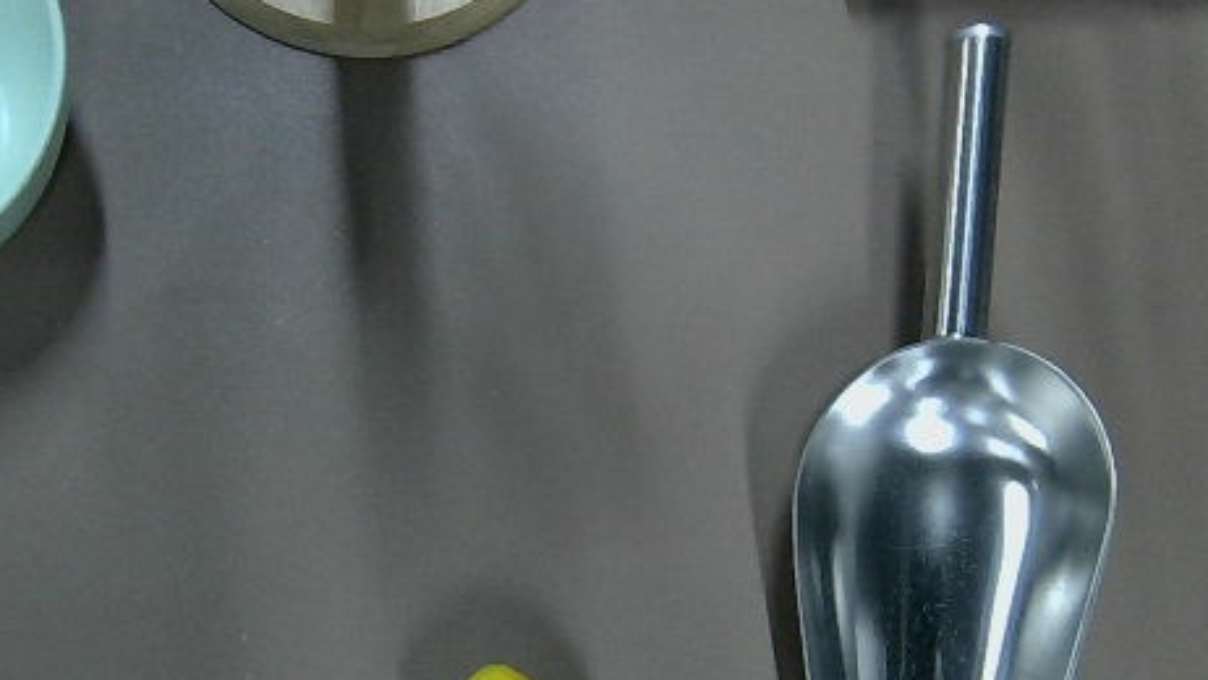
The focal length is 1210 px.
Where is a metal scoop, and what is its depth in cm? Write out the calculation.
Position in the image: (955, 487)
Edge pixels: (836, 398), (1112, 459)
Span in the image = sqrt((1112 - 836)^2 + (459 - 398)^2) = 283 px
True span ≈ 8.4 cm
Distance from the camera = focal length * true span / span in the image = 1210 * 8.4 / 283 = 35.9 cm
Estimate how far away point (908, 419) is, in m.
0.363
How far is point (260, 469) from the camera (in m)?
0.384
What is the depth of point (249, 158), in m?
0.396
